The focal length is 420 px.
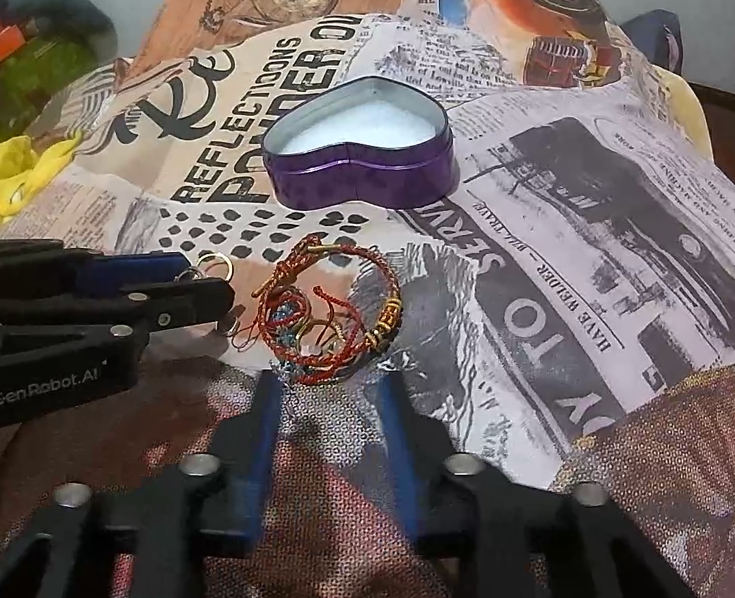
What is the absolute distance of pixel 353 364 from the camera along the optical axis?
0.514 ft

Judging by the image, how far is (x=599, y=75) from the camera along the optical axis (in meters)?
0.32

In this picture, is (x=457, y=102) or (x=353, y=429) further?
(x=457, y=102)

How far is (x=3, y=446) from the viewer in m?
0.12

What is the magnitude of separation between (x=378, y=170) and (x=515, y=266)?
7.9 centimetres

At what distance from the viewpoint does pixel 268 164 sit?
0.682ft

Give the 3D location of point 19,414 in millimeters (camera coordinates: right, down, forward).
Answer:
(-86, 31, 76)

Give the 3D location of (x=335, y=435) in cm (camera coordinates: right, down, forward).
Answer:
(-1.0, 4.6, 13.9)

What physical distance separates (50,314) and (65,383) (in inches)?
1.18

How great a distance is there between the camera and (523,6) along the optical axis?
0.49 metres

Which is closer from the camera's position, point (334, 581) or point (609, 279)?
point (334, 581)

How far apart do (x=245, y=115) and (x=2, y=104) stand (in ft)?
5.10

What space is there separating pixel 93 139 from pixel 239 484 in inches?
12.61

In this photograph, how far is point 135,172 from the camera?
24.8 cm

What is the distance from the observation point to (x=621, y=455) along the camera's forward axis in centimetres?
11.0

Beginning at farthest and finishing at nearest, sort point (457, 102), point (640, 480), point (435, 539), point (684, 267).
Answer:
point (457, 102) > point (684, 267) > point (640, 480) > point (435, 539)

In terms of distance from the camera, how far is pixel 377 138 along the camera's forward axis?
0.21 meters

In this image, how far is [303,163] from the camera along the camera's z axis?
19.8 centimetres

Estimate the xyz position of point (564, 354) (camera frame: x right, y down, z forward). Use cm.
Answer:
(7.0, 2.0, 13.8)

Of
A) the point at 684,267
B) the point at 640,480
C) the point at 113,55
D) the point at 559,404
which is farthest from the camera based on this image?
the point at 113,55

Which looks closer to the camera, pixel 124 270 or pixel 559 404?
pixel 559 404

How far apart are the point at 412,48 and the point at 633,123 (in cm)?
18.9

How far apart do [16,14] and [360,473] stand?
5.726 feet
